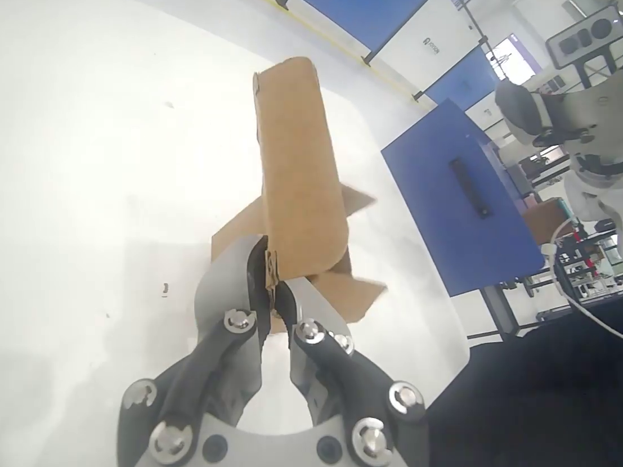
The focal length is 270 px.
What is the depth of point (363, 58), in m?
3.303
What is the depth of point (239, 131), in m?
0.340
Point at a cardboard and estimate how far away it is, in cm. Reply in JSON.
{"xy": [303, 207], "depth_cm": 9.4}
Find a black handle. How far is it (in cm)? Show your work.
Pixel: (457, 166)
Endpoints: (453, 160), (486, 216)
Size in the image = √((486 − 453)² + (216 − 160)²) = 65 px
Real size ≈ 13.5 cm
Distance = focal length × real size / size in the image = 270 × 13.5 / 65 = 56.1 cm
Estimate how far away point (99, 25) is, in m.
0.272
